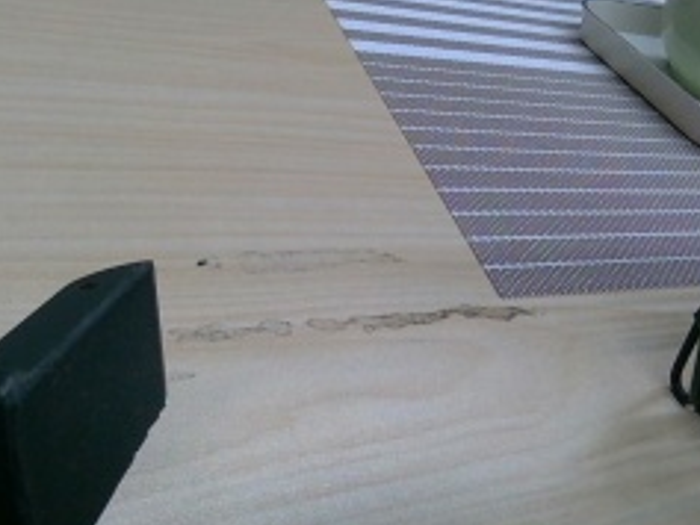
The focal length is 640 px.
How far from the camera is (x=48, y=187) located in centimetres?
18.4

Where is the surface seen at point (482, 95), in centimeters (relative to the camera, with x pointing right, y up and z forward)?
(6.0, 7.5, 28.6)

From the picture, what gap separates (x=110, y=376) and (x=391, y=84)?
0.223 m

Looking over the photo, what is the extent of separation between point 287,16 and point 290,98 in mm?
80

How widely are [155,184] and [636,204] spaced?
176 mm

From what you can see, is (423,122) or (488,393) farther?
(423,122)

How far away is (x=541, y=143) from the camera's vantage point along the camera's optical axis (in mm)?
265

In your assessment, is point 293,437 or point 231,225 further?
point 231,225

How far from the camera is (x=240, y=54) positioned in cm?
26.6

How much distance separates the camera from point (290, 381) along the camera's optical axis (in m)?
0.152

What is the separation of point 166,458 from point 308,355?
4.2cm

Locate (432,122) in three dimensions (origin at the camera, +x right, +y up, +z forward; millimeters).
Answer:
(34, 57, 258)

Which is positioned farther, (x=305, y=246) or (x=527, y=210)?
(x=527, y=210)

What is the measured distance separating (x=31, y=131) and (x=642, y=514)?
200mm

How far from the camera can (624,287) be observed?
204mm

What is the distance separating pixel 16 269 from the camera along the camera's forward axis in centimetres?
16.0

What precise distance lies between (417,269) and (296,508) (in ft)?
0.271

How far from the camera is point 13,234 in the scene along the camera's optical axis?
168mm

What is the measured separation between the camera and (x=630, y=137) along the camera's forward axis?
28.7 cm

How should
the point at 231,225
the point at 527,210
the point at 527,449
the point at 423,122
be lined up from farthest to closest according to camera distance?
1. the point at 423,122
2. the point at 527,210
3. the point at 231,225
4. the point at 527,449

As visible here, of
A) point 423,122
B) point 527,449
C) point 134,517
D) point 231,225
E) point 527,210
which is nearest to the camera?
point 134,517

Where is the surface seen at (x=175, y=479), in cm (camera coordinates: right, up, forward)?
(-3.5, -4.3, 13.0)

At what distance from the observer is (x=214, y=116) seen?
8.99 inches
